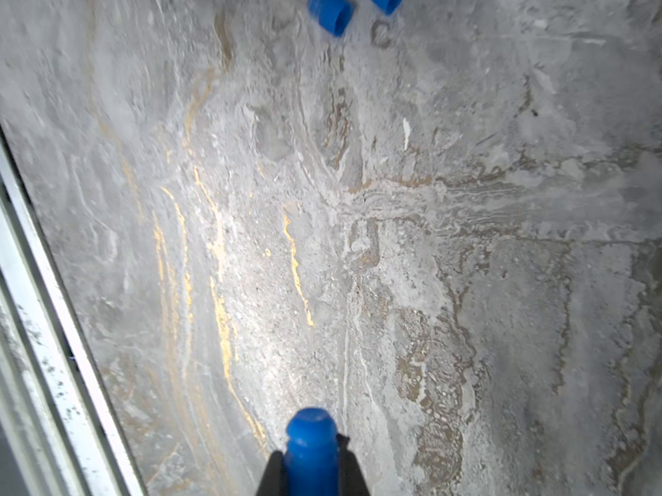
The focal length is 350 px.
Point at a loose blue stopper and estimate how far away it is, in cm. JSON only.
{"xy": [311, 470], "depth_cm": 8.5}
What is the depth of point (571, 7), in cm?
16.9
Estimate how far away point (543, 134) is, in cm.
17.6
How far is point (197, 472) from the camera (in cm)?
22.8
